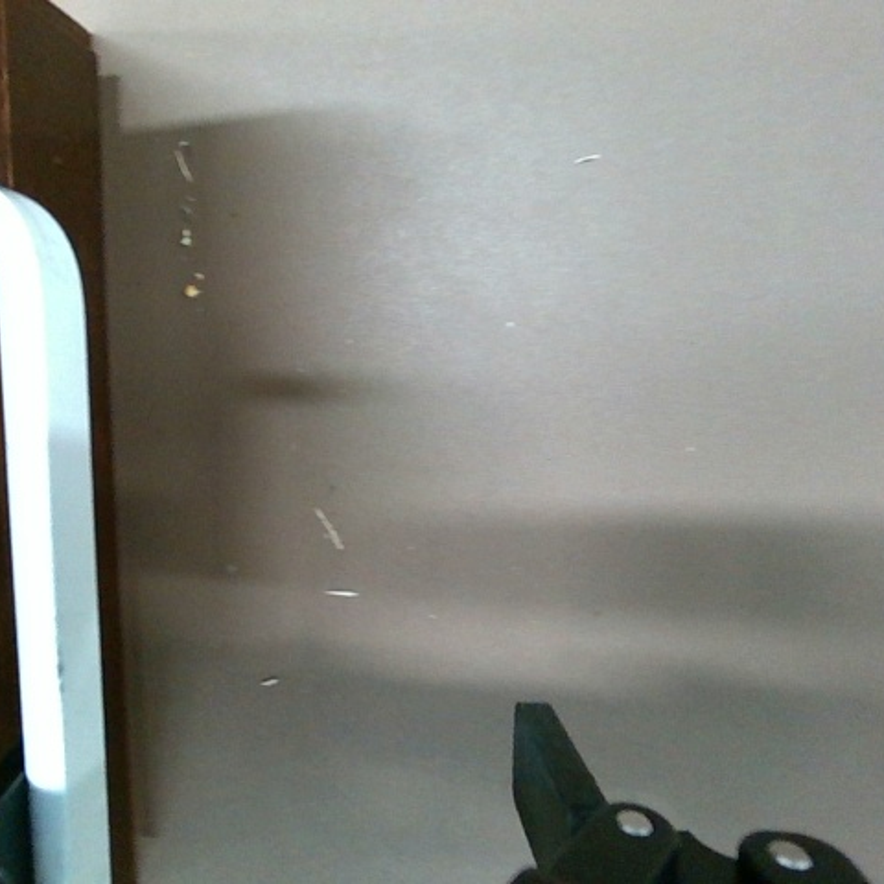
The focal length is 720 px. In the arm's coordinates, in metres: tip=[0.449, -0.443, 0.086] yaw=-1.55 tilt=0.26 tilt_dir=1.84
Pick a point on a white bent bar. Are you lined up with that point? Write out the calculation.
White bent bar: pixel (52, 533)
Going straight down, the gripper lands at: (388, 585)
Error right in the picture ≈ -0.024 m
Error up in the picture ≈ 0.057 m
Picture right, in the arm's axes = (cos(yaw), sin(yaw)) = (cos(-1.55), sin(-1.55)) = (0.021, -1.000)
Picture up, in the arm's axes = (-sin(yaw), cos(yaw)) = (1.000, 0.021)
Move = error right * picture right + error up * picture up = -0.024 * (0.021, -1.000) + 0.057 * (1.000, 0.021) = (0.056, 0.025) m
New position = tip + move = (0.449, -0.443) + (0.056, 0.025) = (0.505, -0.418) m
Distance to move = sqrt(0.056^2 + 0.025^2) = 0.061 m
Lined up (within 0.02 m)? 0.061 >= 0.02, so no
